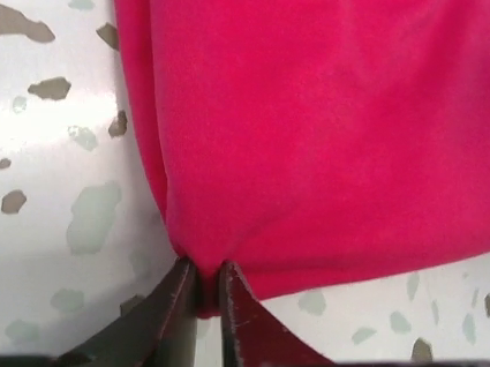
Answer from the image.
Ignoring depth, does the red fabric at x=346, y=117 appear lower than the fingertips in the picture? No.
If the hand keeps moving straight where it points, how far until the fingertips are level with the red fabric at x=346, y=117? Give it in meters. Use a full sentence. Along the gripper's pointing direction, the red fabric at x=346, y=117 lies ahead of the fingertips by 0.063 m.
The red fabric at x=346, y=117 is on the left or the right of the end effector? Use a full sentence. To reach the red fabric at x=346, y=117, the hand has to go right.
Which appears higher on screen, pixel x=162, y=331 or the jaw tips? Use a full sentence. The jaw tips are higher in the camera image.
